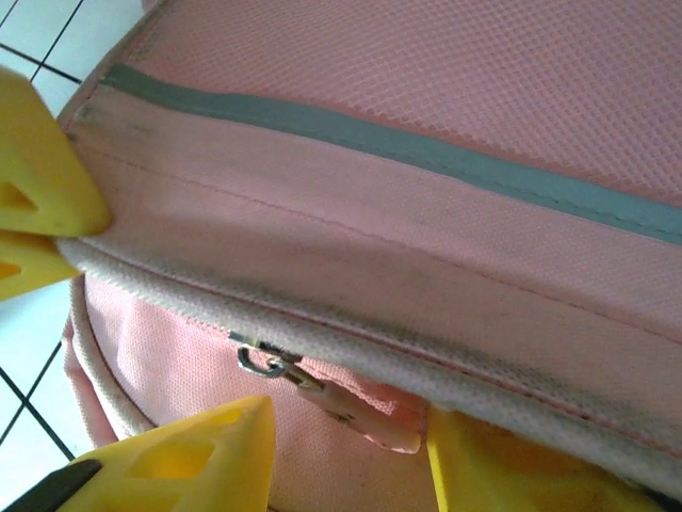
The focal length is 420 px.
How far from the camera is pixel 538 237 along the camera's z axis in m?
0.074

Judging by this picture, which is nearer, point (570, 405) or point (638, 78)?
point (570, 405)

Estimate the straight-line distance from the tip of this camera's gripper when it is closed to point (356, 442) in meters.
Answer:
0.008

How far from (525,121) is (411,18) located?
3.5cm

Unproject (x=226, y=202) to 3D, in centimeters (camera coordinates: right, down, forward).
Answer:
(-2.4, -1.2, 8.9)

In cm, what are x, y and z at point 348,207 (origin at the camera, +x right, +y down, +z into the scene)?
(0.2, -1.0, 8.2)

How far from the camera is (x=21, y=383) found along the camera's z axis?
0.270 meters

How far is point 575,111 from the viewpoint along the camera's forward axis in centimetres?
8.4

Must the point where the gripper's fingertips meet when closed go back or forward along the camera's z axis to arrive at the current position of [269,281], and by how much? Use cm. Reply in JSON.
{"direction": "back", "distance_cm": 2.0}

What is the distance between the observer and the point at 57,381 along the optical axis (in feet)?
0.851

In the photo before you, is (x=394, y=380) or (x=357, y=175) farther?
(x=357, y=175)

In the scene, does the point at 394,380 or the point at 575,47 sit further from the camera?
the point at 575,47

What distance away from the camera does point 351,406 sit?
8.1 cm

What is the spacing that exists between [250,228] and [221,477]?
4.4cm

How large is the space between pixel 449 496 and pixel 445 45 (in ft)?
0.309

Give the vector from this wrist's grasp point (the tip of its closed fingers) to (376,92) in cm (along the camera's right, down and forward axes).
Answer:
(0.6, -7.3, 0.2)

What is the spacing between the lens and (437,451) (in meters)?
0.084

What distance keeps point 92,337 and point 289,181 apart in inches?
3.46

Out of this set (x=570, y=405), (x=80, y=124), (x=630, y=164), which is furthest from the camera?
(x=80, y=124)

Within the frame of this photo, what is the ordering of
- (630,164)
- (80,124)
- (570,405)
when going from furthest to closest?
(80,124) → (630,164) → (570,405)

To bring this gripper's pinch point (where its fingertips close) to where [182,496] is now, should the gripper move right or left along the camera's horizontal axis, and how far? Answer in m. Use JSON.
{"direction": "left", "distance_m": 0.023}

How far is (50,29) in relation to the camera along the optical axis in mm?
372

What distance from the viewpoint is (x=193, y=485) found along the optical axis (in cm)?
5.8

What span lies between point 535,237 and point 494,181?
16 millimetres

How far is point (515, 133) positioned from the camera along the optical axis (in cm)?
8.6

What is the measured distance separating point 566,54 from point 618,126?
0.064 feet

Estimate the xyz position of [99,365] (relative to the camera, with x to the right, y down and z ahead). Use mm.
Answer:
(-72, 31, 126)
